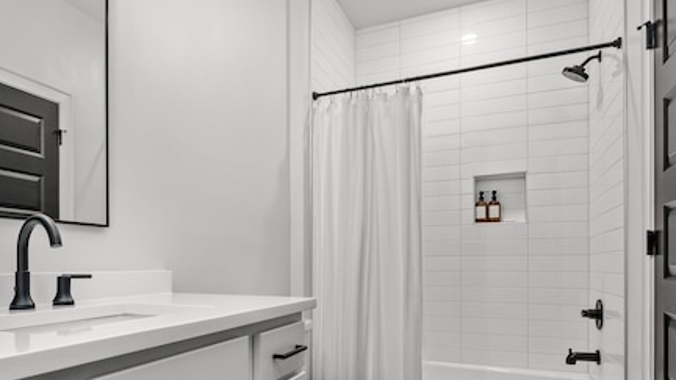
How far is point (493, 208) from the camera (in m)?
3.05
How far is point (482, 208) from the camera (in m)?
3.08
